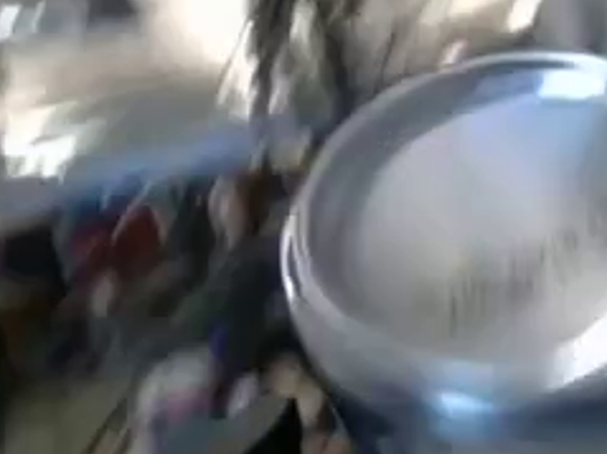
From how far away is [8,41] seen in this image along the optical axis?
12.754 ft

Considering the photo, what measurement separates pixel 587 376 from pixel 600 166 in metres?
0.03

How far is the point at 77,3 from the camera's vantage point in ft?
12.72

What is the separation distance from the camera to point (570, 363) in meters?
0.07

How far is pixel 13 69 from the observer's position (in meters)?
3.89

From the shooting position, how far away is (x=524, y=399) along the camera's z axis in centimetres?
7.5

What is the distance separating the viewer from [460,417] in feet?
0.25

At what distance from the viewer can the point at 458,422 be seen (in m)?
0.08

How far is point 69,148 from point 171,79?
535mm

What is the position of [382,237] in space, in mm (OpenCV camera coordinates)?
(9, 1, 88)

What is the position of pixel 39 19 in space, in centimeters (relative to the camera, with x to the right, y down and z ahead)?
(-110.5, -88.4, 388.1)

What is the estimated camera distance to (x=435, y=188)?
0.09m

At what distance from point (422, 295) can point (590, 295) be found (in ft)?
0.06

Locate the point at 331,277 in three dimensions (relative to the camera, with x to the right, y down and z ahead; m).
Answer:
(0.003, 0.005, 0.086)

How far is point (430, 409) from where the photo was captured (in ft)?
0.26
